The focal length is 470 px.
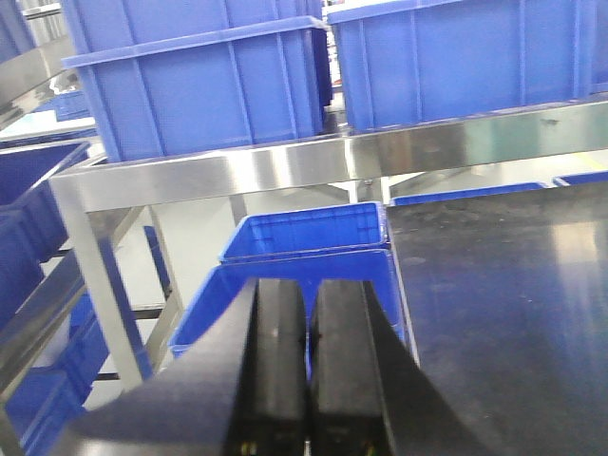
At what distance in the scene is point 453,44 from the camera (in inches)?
24.38

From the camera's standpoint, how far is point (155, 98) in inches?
26.29

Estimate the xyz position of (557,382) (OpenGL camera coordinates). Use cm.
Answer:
(17.0, -11.3, -30.5)

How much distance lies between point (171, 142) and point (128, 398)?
651 mm

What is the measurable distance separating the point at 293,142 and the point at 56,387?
897 millimetres

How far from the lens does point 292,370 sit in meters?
0.090

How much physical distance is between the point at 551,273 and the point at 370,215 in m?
0.975

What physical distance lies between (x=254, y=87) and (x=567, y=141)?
15.97 inches

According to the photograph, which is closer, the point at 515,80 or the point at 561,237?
the point at 561,237

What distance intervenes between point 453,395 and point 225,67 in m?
0.500

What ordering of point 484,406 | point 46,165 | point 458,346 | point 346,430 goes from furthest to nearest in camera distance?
point 46,165 → point 458,346 → point 484,406 → point 346,430

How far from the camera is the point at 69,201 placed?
2.227ft

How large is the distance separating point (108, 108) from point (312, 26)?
312 millimetres

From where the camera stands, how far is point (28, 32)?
1104mm

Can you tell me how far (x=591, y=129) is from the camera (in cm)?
57.4

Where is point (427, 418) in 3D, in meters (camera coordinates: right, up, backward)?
(0.020, -0.032, -0.071)

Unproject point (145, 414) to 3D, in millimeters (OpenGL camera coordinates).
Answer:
(-20, -28, -64)

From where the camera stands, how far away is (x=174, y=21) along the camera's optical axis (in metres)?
0.626

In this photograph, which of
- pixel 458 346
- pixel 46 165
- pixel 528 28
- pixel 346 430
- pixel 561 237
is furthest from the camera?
pixel 46 165

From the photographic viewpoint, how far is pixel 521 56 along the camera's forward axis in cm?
61.3

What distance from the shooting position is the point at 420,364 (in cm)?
34.3

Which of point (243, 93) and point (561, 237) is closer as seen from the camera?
point (561, 237)
